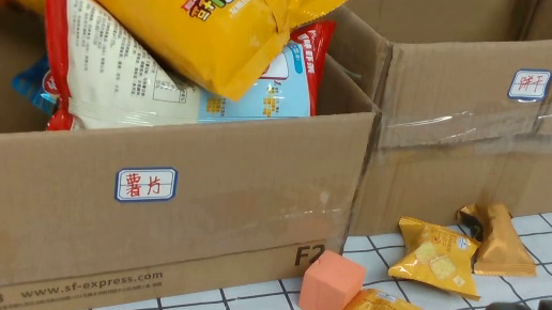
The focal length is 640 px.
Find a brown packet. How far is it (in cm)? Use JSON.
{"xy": [502, 252], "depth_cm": 57.1}
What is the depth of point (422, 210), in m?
0.598
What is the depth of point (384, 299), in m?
0.487
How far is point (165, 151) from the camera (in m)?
0.410
